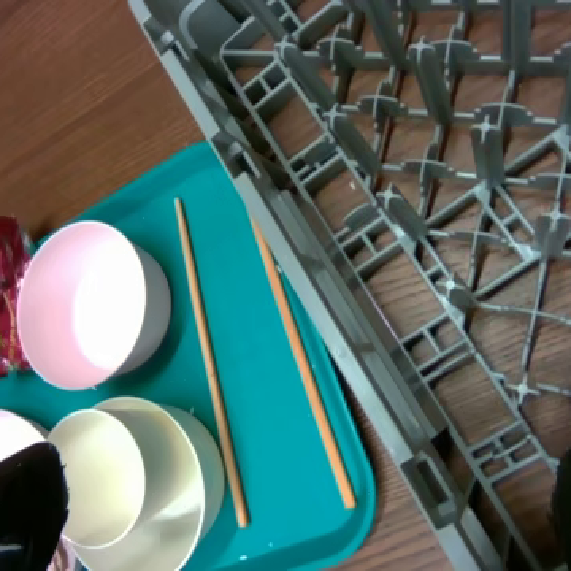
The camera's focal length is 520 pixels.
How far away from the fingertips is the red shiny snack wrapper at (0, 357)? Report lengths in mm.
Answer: Approximately 402 millimeters.
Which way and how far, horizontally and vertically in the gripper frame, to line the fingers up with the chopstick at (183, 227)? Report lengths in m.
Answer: Left 0.097 meters, down 0.053 meters.
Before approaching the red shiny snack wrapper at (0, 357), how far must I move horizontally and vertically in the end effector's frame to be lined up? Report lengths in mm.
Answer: Left 249 millimeters, down 154 millimeters.
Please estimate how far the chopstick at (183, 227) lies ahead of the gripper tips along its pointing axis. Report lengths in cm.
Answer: Approximately 30.2 centimeters.
